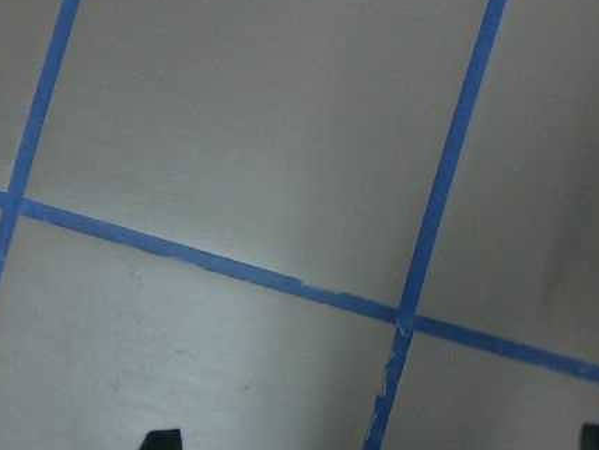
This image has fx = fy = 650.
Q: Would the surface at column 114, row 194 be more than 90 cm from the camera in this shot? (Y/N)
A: N
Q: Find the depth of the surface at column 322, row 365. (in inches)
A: approx. 14.9 in
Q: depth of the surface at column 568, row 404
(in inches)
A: approx. 14.5 in
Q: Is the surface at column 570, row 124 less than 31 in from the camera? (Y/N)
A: Y
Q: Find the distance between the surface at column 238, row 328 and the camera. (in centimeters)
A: approx. 38.2 cm
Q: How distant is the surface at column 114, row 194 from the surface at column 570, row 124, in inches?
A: approx. 10.6 in
